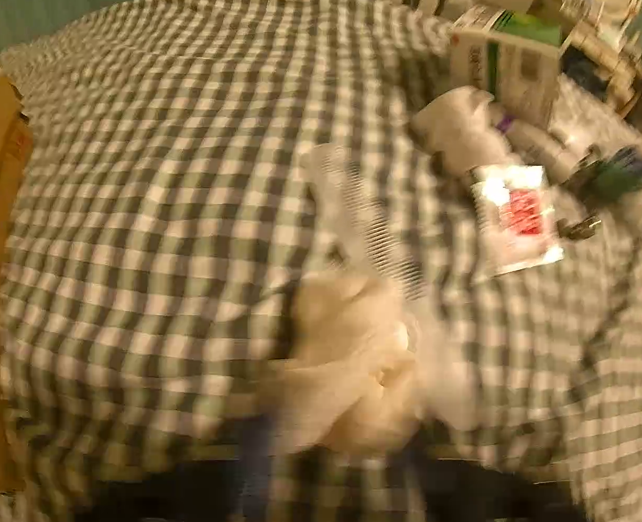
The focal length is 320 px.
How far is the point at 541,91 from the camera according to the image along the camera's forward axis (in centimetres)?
15.3

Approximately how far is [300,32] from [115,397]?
11.80 inches

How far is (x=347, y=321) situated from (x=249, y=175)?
3.67 inches

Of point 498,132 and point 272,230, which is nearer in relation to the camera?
point 272,230

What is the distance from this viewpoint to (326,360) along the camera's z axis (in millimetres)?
111

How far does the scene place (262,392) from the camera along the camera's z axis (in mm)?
112

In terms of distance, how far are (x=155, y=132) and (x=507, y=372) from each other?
0.242 meters

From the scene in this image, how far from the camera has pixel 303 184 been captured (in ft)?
0.532

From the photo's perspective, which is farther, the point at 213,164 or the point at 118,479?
the point at 213,164

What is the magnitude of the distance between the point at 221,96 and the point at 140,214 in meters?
0.100

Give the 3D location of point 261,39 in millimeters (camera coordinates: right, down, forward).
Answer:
(-51, -194, 228)

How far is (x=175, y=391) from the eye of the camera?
0.111 meters

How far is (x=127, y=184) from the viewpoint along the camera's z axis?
0.155m

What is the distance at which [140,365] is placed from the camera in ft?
0.376

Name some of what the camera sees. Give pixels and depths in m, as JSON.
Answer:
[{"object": "checked bedcover", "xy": [160, 203], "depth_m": 0.150}, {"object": "green-and-white box", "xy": [511, 62], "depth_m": 0.151}, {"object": "red-printed packet", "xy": [517, 214], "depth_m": 0.162}]

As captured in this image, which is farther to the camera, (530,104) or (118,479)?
(530,104)

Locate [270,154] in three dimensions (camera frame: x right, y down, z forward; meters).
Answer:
(-0.027, -0.059, 0.169)

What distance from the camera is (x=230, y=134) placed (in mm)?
175
